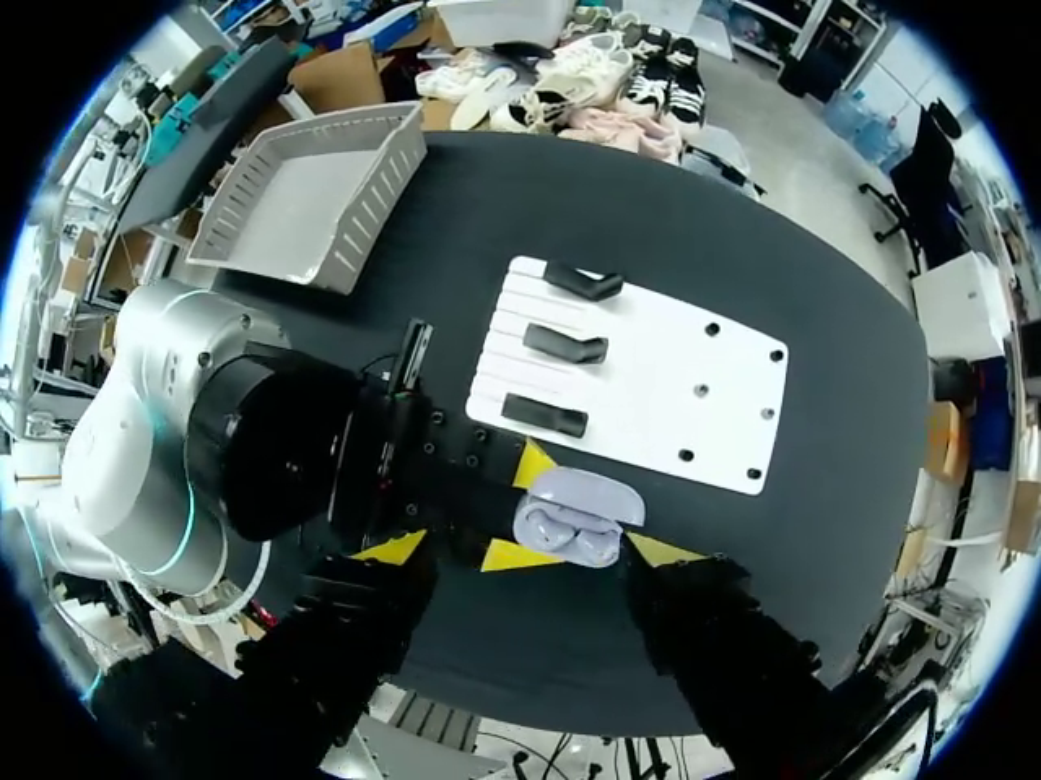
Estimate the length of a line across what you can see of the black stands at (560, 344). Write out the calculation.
Real size ≈ 6.6 cm
Opposite edges: (525, 337), (604, 354)
Size in the image = √((604 − 525)² + (354 − 337)²) = 81 px
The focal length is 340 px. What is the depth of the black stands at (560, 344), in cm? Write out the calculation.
Depth = focal length × real size / size in the image = 340 × 6.6 / 81 = 27.7 cm
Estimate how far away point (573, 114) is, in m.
0.523
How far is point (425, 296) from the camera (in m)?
0.320
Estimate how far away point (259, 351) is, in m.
0.126
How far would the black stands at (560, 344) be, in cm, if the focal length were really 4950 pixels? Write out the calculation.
Depth = focal length × real size / size in the image = 4950 × 6.6 / 81 = 403.3 cm
